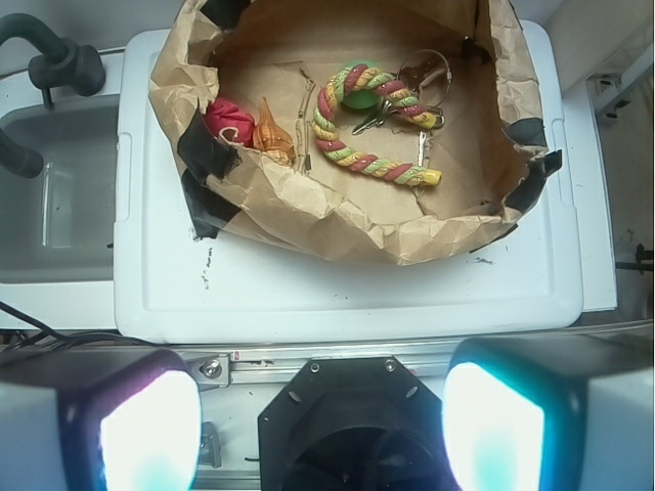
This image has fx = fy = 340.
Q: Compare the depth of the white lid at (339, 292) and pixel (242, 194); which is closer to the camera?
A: pixel (242, 194)
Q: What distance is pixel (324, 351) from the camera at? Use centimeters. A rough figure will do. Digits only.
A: 29
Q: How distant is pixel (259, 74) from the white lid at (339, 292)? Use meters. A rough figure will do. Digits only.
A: 0.22
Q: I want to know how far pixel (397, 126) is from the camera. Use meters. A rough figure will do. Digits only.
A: 0.30
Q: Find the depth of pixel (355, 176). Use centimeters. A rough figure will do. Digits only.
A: 30
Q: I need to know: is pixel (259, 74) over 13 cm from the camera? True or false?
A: True
